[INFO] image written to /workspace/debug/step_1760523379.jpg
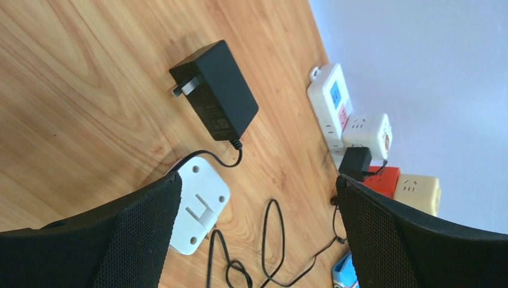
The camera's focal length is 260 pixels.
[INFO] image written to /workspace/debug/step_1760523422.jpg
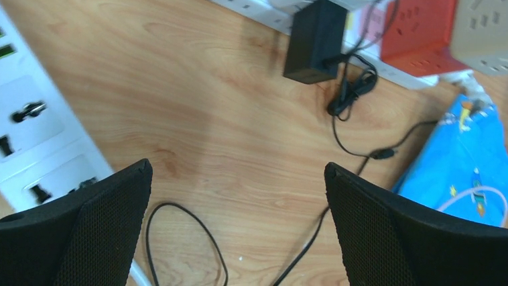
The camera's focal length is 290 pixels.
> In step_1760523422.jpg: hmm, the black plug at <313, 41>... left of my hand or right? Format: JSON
{"answer": "right"}
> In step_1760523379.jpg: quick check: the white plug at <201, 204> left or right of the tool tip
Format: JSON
{"answer": "left"}
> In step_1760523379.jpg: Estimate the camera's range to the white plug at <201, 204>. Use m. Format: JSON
{"answer_m": 0.205}
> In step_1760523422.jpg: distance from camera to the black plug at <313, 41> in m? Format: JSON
{"answer_m": 0.186}
